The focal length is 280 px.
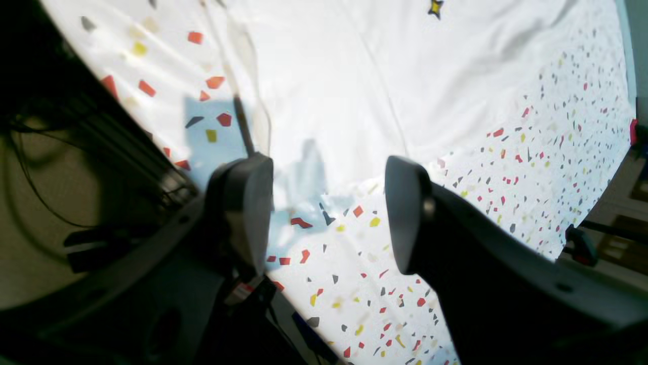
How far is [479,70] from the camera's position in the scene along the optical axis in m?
0.30

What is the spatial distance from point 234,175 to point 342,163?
6.72 inches

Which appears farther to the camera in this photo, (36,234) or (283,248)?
(36,234)

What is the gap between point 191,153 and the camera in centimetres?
19.0

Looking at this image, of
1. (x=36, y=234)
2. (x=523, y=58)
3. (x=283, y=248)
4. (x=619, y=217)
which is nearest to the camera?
(x=283, y=248)

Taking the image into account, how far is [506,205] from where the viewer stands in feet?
1.27

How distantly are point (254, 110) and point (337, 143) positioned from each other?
74 mm

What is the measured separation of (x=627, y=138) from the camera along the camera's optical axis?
0.55 meters

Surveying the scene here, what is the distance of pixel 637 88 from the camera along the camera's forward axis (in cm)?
51.4

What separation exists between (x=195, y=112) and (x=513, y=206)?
424 mm

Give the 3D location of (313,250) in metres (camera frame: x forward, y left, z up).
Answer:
(0.249, 0.010, -0.060)

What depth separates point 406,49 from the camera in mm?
252

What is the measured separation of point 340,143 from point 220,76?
0.11m

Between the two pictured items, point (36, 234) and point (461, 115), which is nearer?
point (461, 115)

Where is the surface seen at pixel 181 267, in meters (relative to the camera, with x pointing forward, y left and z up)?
(0.070, 0.036, -0.021)

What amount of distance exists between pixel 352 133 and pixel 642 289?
67.33 inches

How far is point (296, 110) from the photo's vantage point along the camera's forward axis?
0.714 ft

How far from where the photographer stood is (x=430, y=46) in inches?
10.39

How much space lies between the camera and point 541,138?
393mm

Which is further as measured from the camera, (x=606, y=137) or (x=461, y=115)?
(x=606, y=137)

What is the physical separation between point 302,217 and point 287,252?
32 mm

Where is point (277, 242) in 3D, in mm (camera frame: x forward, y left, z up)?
(231, 39, -49)

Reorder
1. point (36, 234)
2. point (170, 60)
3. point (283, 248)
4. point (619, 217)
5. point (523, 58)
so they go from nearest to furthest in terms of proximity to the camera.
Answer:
point (170, 60), point (283, 248), point (523, 58), point (36, 234), point (619, 217)
